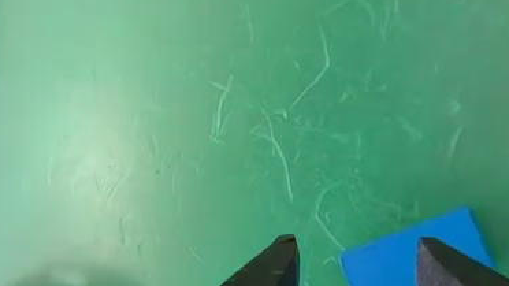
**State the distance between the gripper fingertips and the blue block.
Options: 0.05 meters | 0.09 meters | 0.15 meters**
0.09 meters

